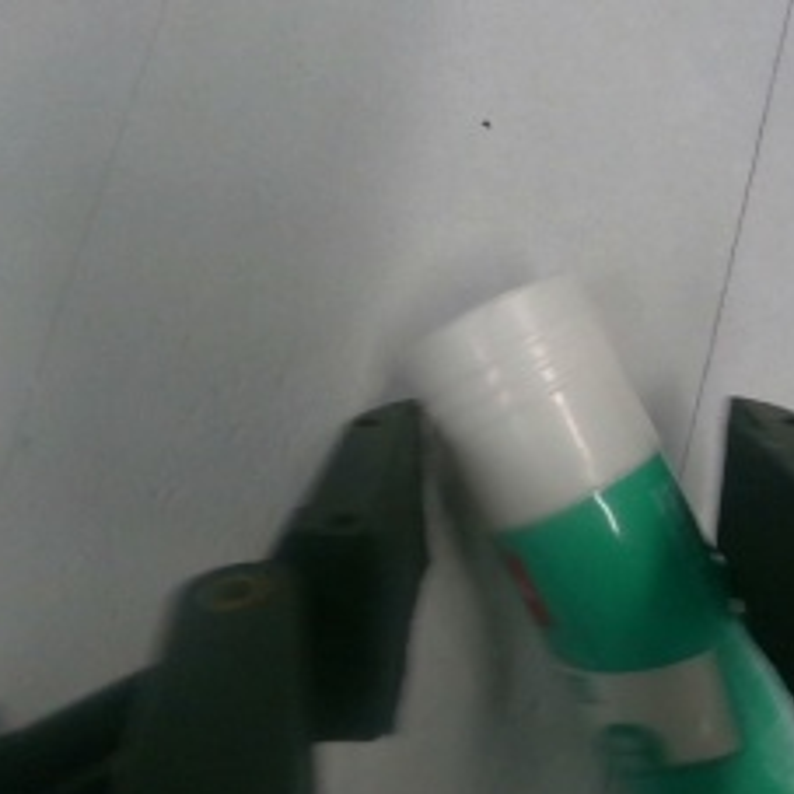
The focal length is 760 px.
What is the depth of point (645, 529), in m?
0.089
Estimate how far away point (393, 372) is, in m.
0.110
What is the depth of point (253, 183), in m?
0.108
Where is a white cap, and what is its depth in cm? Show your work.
Location: (515, 376)
Edges: (481, 310), (583, 497)
Size in pixels = sqrt((583 - 481)^2 + (497 - 310)^2) = 213 px
Actual size: about 2.5 cm
Distance = focal length * actual size / size in pixels = 760 * 2.5 / 213 = 8.9 cm
